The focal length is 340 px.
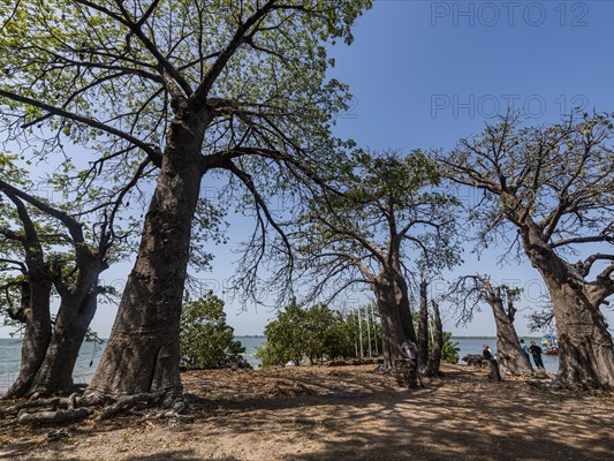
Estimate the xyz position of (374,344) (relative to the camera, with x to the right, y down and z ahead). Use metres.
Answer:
(5.00, 8.32, 25.15)

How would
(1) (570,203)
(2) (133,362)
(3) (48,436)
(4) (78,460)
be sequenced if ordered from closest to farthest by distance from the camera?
(4) (78,460) < (3) (48,436) < (2) (133,362) < (1) (570,203)

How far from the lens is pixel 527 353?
16.9m

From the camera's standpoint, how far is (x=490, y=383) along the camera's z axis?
11505mm

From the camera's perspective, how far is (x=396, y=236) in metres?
13.9

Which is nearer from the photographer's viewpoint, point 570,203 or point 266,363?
point 570,203

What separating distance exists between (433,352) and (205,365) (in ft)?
33.2

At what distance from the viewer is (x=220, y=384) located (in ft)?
31.1

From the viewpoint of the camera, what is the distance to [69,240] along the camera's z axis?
32.3 feet

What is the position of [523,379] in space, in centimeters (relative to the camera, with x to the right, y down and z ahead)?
(831, 572, 1303)

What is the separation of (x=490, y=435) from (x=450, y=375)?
397 inches

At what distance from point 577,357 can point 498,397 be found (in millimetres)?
3791

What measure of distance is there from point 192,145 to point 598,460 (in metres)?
8.13

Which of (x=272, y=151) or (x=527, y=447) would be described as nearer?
(x=527, y=447)

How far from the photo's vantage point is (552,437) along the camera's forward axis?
4.78 m

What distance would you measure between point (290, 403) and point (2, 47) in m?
9.27

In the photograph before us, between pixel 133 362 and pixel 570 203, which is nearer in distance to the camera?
pixel 133 362

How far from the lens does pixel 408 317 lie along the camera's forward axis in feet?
47.0

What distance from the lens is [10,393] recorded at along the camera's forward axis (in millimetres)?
8228

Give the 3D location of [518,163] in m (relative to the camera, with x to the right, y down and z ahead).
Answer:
(7.57, -2.41, 12.12)

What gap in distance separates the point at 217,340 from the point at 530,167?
49.7 ft

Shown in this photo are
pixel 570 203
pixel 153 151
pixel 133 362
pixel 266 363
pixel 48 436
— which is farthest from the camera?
pixel 266 363

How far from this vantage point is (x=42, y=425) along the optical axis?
5031mm
